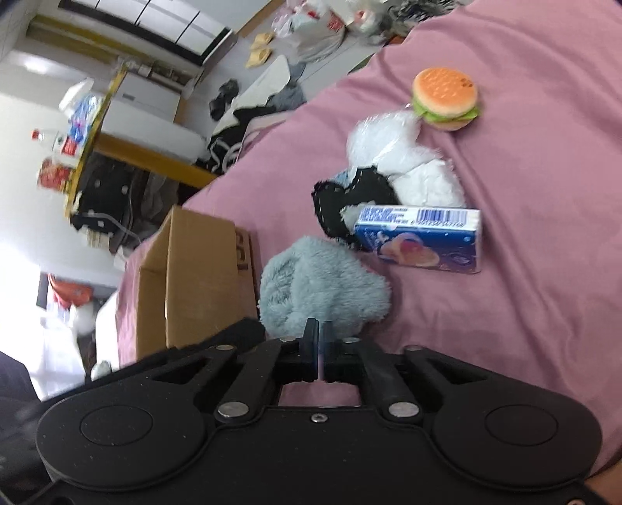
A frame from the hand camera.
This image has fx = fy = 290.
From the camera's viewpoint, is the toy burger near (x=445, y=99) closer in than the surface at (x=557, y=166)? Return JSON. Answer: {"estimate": false}
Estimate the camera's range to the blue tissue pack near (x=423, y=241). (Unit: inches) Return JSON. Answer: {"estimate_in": 6.4}
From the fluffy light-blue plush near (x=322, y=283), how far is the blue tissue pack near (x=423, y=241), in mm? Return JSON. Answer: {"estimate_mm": 68}
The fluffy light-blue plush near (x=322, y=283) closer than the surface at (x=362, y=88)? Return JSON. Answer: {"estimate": true}
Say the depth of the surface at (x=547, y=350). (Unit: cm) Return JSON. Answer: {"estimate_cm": 12.5}
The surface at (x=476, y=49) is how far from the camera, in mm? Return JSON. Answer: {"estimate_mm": 173}
